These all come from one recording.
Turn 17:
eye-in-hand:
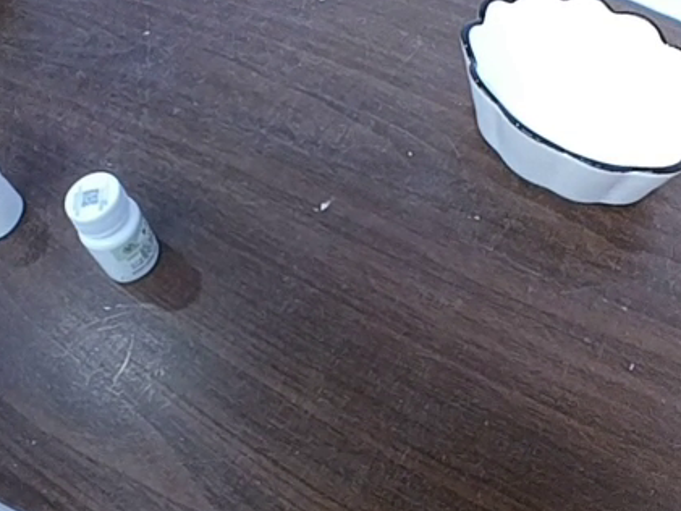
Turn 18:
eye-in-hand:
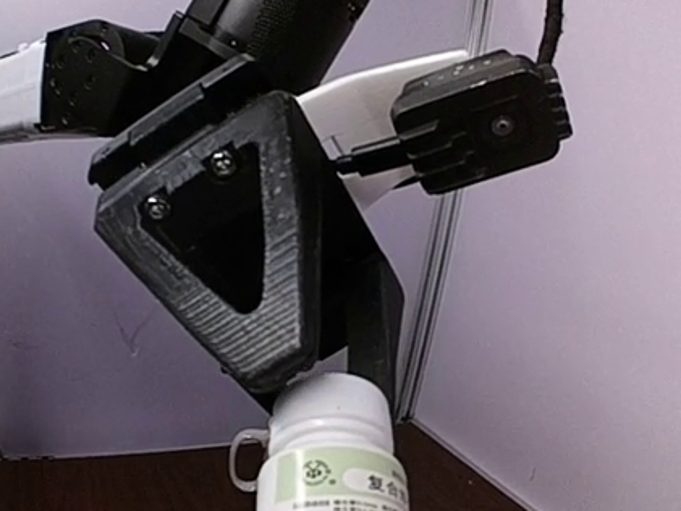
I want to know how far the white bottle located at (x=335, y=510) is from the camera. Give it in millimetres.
Somewhere near 84 millimeters.
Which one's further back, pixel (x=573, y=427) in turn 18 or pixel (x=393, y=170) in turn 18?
The more distant is pixel (x=573, y=427) in turn 18.
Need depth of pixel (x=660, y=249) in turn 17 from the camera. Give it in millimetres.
It's roughly 243 millimeters from the lens.
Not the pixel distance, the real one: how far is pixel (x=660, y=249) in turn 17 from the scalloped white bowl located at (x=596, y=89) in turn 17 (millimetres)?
Best guess: 100 millimeters.
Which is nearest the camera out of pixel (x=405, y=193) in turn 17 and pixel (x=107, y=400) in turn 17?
Pixel (x=107, y=400) in turn 17 sits closer.
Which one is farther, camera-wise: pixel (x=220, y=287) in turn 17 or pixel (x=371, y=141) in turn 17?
Farther: pixel (x=371, y=141) in turn 17
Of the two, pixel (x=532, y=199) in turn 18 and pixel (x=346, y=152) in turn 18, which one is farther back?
Pixel (x=532, y=199) in turn 18 sits farther back.
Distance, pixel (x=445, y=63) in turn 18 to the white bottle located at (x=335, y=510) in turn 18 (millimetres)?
Straight line: 137 millimeters.
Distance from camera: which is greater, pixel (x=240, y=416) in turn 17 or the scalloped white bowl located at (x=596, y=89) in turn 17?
The farther one is the scalloped white bowl located at (x=596, y=89) in turn 17.
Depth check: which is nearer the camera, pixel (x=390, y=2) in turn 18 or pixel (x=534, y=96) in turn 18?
Pixel (x=534, y=96) in turn 18 is closer.
